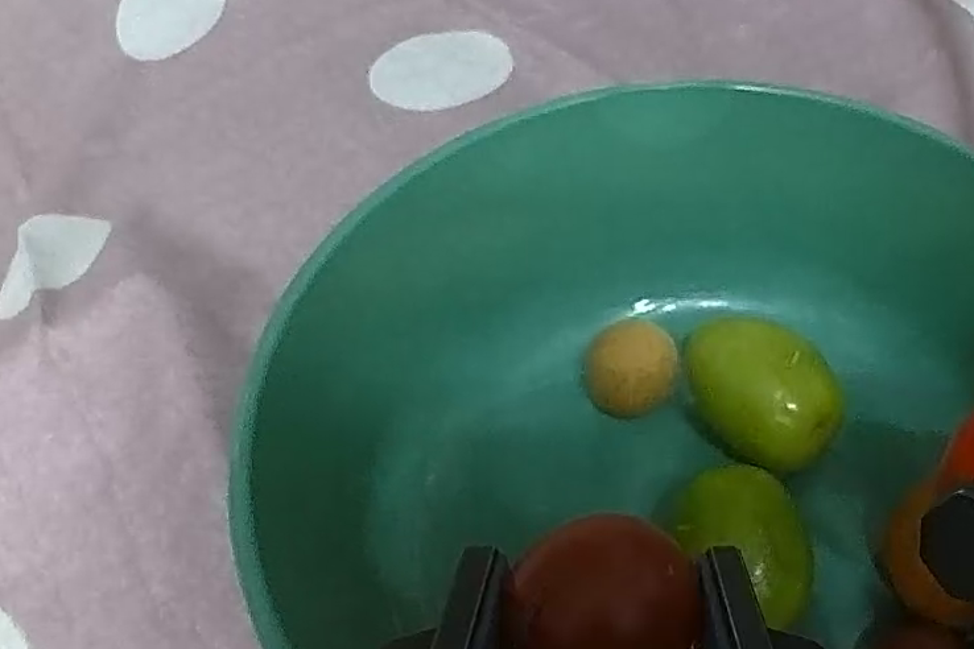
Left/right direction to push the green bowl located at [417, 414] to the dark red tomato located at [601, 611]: right.
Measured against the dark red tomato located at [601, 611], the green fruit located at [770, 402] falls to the right in the image.
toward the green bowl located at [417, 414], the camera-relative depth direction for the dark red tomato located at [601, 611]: farther
